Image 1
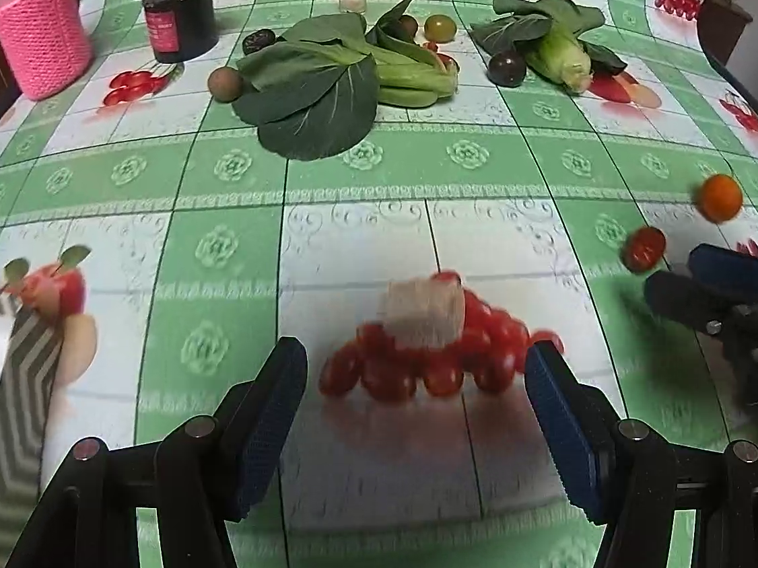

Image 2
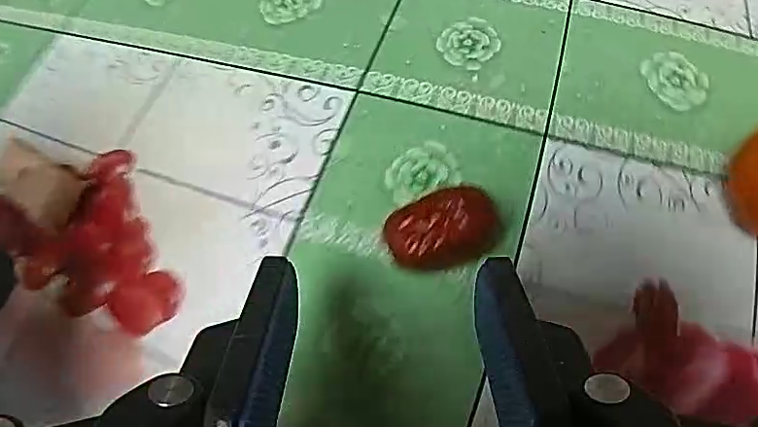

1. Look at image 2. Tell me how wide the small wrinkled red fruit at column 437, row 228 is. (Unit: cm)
Approx. 2.0 cm.
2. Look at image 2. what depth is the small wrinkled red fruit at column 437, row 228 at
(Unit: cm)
Approx. 14.2 cm.
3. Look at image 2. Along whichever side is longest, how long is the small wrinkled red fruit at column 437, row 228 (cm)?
Approx. 2.9 cm.
